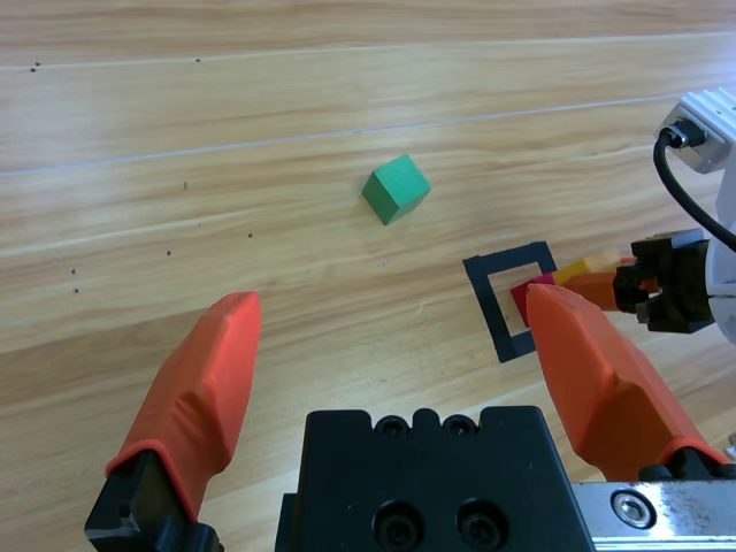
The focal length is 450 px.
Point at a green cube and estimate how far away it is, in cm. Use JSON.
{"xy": [397, 190], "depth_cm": 39.4}
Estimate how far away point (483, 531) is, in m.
0.065
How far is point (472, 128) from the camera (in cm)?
49.1
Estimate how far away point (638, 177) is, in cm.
53.6
